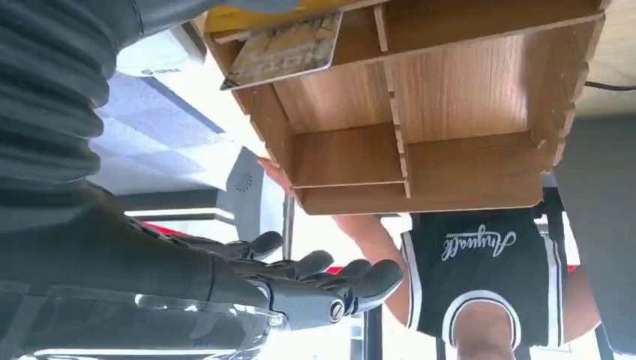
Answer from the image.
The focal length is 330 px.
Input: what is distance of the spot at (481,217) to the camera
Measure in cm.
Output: 89.3
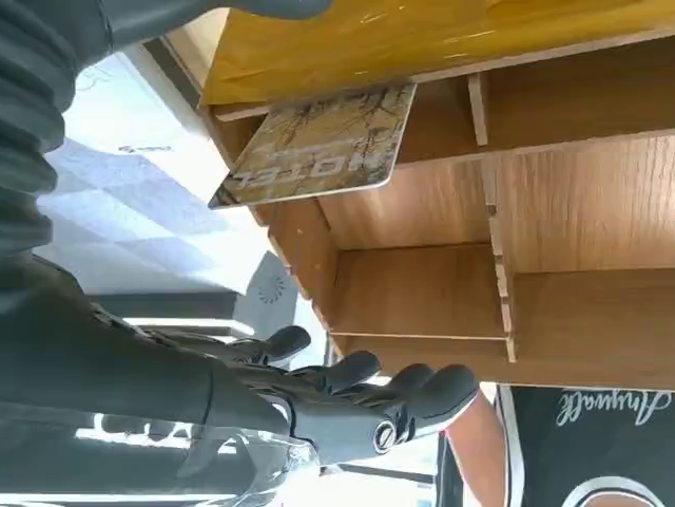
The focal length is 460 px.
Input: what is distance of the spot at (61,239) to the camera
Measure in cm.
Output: 284.2
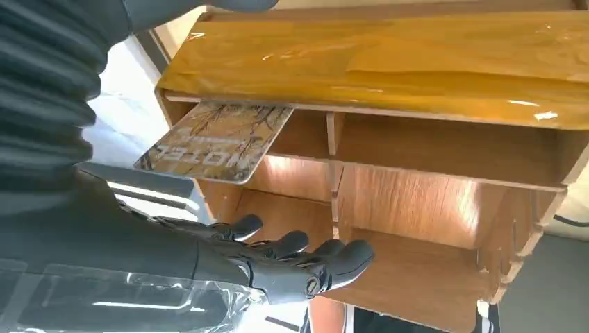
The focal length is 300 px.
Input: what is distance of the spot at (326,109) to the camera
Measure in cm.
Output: 14.0
